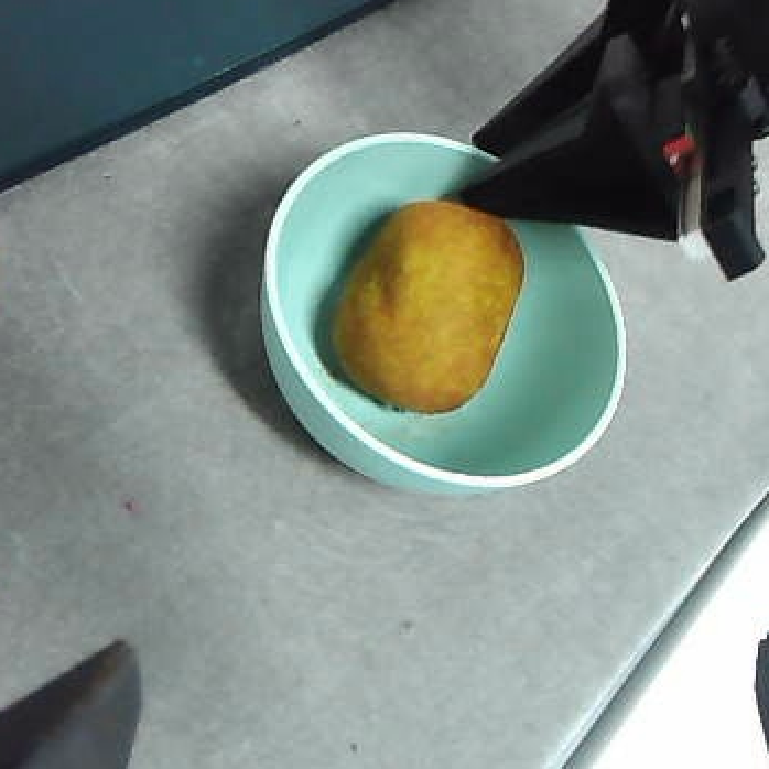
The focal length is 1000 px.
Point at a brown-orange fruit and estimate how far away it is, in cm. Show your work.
Location: (428, 302)
Edges: (392, 405), (459, 206)
Span in pixels = √((459 − 392)² + (405 − 206)²) = 210 px
Physical span ≈ 6.8 cm
Depth = focal length × physical span ÷ span in pixels = 1000 × 6.8 ÷ 210 = 32.4 cm
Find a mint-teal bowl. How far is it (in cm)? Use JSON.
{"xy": [567, 391], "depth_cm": 33.3}
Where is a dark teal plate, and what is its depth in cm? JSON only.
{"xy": [62, 7], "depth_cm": 34.5}
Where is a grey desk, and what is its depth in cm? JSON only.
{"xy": [168, 600], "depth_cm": 28.9}
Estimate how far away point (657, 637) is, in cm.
36.0
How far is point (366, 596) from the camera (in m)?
0.316
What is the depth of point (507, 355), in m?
0.355
